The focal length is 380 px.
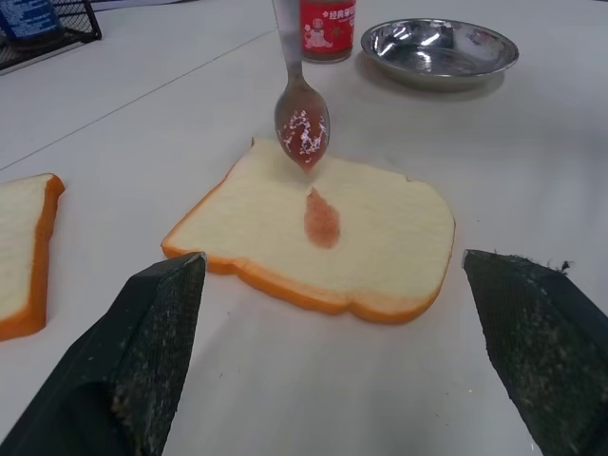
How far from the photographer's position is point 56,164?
0.841ft

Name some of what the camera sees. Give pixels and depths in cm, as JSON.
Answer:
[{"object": "steel dish", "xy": [439, 50], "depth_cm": 37.9}]

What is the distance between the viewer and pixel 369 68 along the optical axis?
1.196ft

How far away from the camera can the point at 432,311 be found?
0.572 feet

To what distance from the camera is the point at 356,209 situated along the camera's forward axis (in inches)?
8.16

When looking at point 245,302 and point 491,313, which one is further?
point 245,302

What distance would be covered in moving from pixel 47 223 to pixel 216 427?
154 millimetres

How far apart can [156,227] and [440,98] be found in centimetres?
25.6

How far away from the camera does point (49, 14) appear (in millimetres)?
384

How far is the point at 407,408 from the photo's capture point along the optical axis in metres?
0.143

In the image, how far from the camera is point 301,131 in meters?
0.199

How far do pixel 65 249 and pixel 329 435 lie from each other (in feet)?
0.551

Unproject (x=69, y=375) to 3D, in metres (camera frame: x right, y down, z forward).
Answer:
(-0.035, 0.022, 0.056)

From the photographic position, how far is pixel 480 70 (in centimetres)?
34.8

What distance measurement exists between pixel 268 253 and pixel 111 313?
121mm

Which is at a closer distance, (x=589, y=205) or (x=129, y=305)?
(x=129, y=305)

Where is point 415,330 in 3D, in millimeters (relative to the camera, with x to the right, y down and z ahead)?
(50, 43, 167)

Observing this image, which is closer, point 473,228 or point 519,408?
point 519,408
